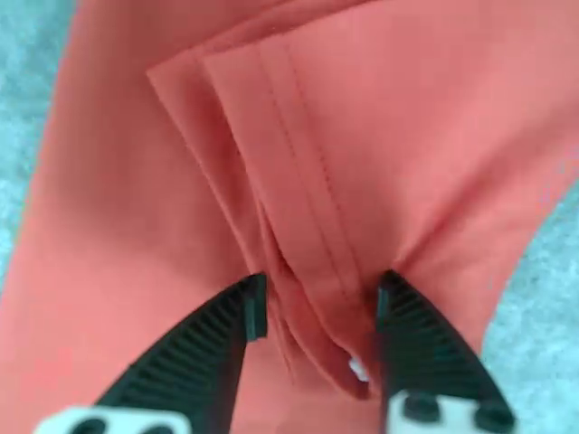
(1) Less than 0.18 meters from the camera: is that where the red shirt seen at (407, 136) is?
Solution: Yes
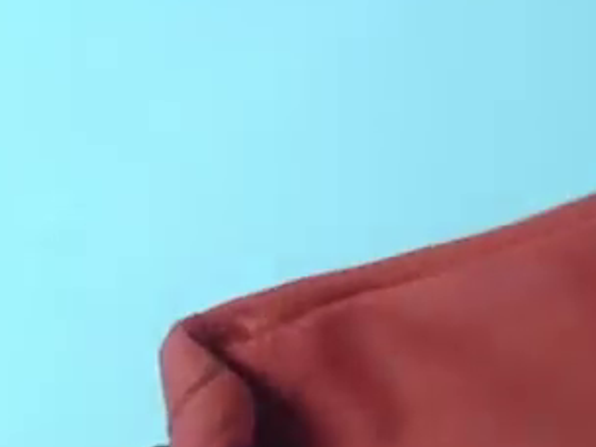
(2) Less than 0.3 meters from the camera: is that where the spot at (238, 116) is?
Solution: No
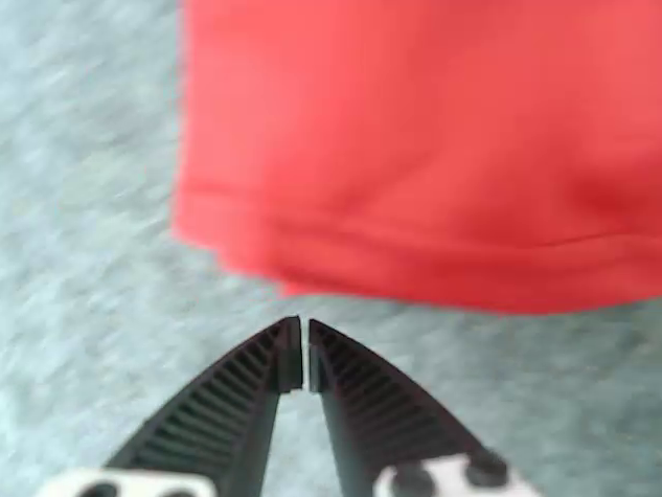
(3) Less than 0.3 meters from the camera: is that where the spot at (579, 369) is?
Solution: Yes
